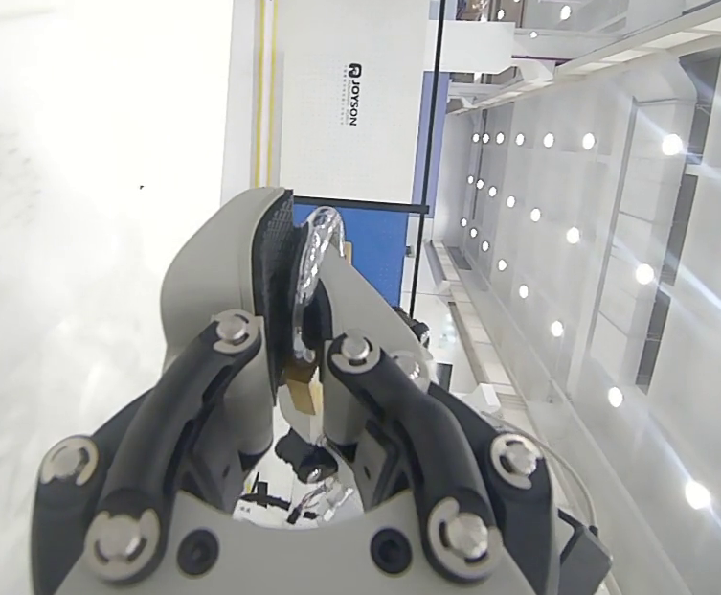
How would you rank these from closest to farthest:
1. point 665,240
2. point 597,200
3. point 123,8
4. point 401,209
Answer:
point 123,8
point 401,209
point 665,240
point 597,200

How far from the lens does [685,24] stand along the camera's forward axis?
6.741 m

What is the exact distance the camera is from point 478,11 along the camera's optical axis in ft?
30.212

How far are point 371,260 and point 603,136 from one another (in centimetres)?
748.1

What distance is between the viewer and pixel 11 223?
0.821 ft

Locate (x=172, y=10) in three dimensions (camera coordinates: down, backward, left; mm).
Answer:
(-274, -389, 178)

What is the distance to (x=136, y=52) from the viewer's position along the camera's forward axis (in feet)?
1.136

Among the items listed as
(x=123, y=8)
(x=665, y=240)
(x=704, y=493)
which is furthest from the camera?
(x=665, y=240)

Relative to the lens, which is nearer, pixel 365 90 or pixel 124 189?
pixel 124 189

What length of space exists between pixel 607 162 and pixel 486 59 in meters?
2.907

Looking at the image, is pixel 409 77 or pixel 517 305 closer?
pixel 409 77

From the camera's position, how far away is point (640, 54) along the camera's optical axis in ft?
26.125

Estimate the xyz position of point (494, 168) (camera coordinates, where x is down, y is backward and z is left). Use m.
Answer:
(-2.887, -10.311, -3.004)

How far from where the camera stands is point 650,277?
7.984m

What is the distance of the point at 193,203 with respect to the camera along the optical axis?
1.742 ft

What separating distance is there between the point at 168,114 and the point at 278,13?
2757mm

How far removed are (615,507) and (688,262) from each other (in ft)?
13.498

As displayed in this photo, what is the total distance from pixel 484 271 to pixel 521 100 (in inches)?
155.51

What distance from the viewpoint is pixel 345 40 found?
8.825ft

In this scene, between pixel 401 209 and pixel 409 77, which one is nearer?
pixel 409 77

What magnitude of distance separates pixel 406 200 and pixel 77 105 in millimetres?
2908

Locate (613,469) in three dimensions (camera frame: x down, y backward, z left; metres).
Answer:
(2.856, -8.372, -4.202)

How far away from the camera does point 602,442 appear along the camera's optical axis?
28.181 feet
